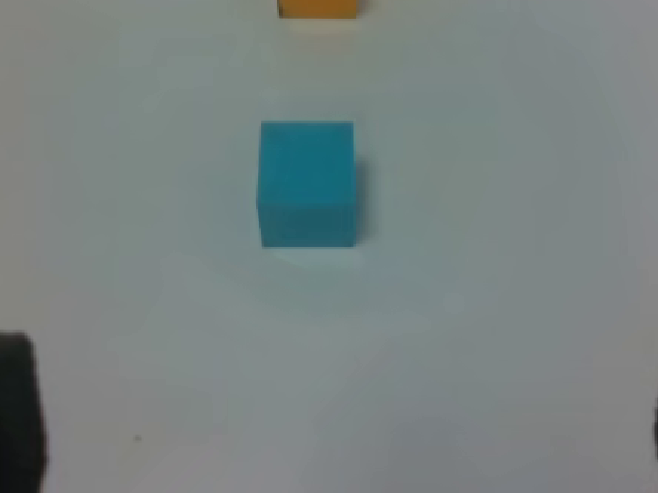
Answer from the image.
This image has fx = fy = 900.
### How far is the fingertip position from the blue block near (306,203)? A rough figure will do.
252 millimeters

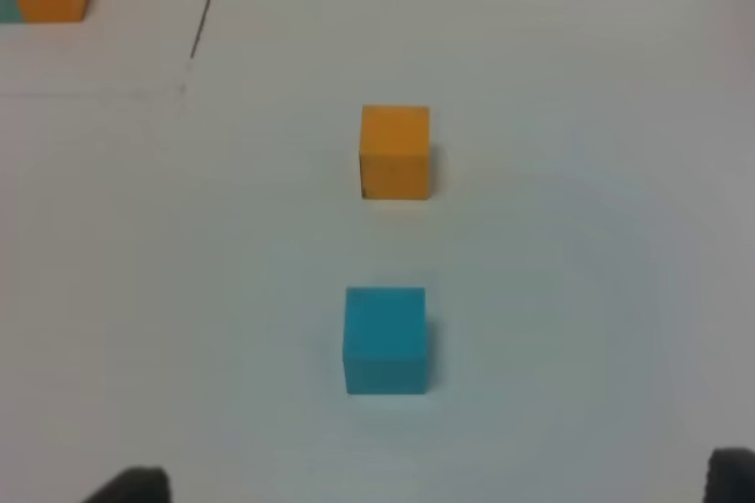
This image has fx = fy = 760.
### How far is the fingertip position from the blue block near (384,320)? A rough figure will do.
262 millimeters

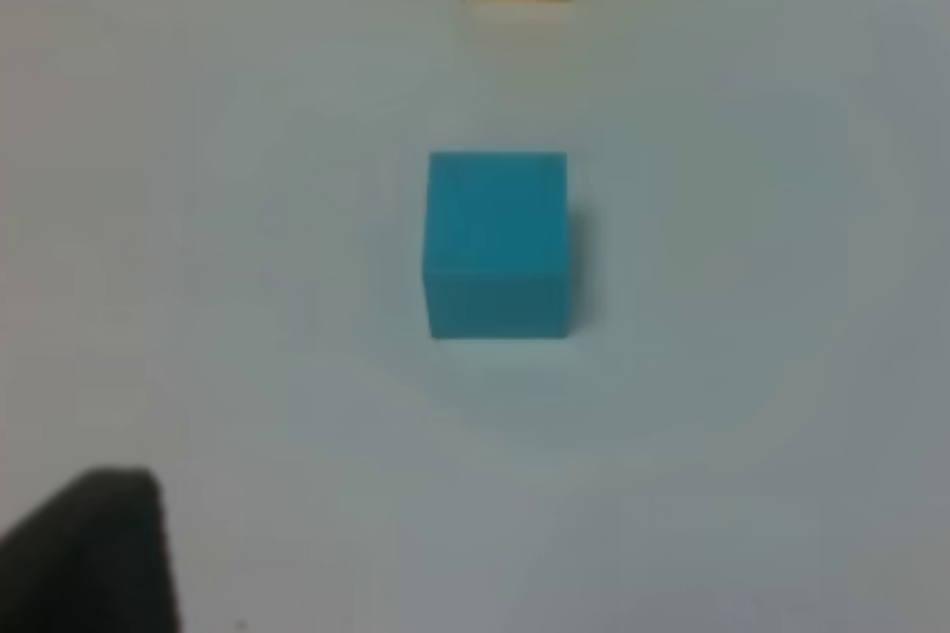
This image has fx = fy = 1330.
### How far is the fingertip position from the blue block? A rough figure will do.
253 millimeters

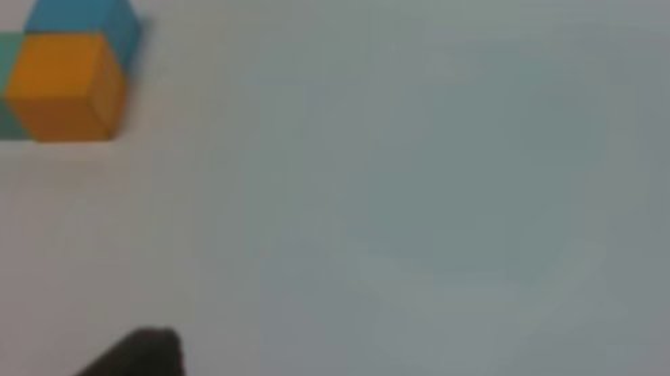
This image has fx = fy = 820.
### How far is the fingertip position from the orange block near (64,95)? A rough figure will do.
353 millimeters

